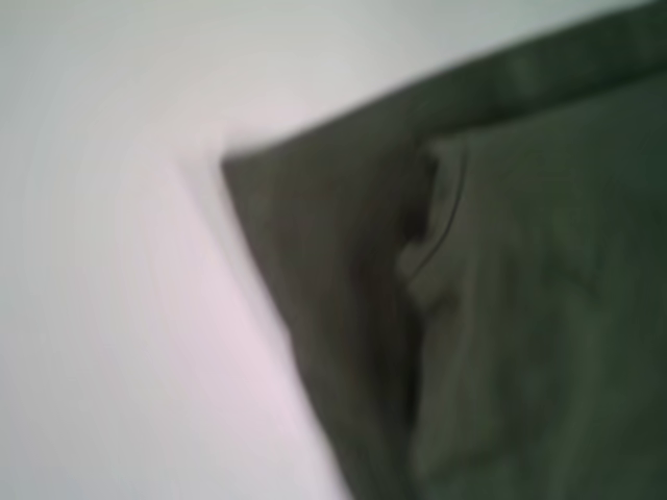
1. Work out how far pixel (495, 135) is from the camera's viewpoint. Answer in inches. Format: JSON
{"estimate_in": 10.2}
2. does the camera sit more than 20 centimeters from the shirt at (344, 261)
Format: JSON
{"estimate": true}
